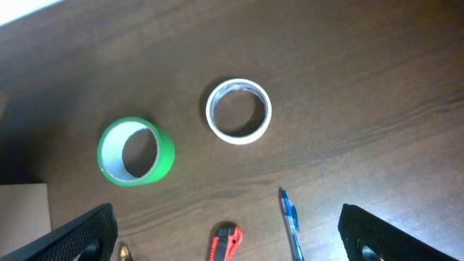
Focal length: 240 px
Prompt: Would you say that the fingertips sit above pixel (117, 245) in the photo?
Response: Yep

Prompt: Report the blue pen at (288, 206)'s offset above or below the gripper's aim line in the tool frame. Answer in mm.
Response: 154 down

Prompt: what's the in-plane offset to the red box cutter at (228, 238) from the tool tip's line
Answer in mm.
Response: 4 to the left / 190 down

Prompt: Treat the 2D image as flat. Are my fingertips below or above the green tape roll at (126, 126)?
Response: Below

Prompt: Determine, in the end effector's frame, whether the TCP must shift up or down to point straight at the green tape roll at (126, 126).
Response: down

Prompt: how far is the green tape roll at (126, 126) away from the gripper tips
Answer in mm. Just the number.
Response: 275

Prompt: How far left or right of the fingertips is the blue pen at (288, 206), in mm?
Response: 78 to the right

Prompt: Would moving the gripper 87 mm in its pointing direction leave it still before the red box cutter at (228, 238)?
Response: Yep

